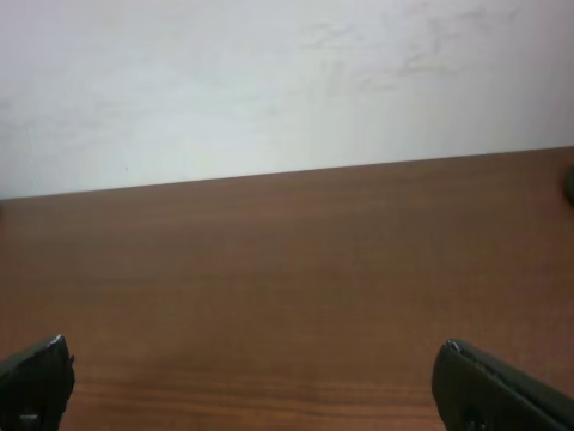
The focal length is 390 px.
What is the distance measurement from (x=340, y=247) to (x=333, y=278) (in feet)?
0.180

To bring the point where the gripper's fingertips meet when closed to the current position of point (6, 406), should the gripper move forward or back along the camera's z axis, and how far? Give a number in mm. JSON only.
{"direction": "back", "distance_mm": 28}

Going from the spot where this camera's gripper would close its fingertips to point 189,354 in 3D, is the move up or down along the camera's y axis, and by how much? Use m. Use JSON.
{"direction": "down", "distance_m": 0.084}

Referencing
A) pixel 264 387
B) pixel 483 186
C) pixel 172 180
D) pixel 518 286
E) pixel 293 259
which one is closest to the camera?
pixel 264 387

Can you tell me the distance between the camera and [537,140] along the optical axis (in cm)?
59.5

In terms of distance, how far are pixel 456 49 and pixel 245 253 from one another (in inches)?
15.47

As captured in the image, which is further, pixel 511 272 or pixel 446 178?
pixel 446 178

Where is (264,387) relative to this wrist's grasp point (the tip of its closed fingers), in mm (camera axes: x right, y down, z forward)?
(-8, 94, 195)

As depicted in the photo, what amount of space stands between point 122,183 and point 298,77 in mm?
354

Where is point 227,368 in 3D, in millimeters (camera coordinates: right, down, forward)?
(-48, 122, 307)

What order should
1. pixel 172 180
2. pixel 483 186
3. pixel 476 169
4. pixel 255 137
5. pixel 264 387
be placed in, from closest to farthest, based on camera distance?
pixel 264 387
pixel 483 186
pixel 476 169
pixel 255 137
pixel 172 180

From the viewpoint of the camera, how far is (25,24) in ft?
1.786

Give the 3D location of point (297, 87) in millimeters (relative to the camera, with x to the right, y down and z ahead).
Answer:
(14, -187, 572)

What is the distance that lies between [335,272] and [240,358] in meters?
0.135

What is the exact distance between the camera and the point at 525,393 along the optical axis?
7.0 cm

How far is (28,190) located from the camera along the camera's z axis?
683 mm

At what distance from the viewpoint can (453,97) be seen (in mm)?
570

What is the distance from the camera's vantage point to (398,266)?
15.62 inches

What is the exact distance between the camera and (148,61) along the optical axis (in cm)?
56.2

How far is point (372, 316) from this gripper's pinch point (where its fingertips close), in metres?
0.265

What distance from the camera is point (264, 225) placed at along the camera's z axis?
494 millimetres

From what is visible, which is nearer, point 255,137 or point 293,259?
point 293,259

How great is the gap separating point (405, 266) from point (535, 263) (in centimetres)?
11.3

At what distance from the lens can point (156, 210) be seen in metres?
0.570

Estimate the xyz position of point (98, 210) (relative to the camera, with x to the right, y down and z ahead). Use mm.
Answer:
(-301, -8, 594)

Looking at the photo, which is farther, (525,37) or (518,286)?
(525,37)

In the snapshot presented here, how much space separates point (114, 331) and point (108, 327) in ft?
0.035
